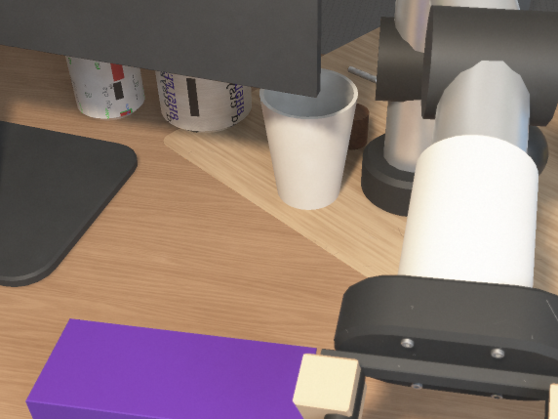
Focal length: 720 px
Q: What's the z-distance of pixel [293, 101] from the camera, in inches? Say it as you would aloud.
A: Twenty-three inches
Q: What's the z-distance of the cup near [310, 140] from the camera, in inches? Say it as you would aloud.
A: Twenty-one inches
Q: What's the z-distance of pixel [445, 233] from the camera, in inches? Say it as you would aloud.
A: Twelve inches
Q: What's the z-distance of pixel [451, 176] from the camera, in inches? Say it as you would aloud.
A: Twelve inches
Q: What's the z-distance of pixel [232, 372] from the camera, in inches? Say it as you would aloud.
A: Fifteen inches
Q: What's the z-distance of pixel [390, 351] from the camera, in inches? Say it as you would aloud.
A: Eleven inches
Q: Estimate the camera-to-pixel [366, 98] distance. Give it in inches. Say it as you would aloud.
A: Twenty-eight inches
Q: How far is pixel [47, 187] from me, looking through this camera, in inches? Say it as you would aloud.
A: Twenty-three inches
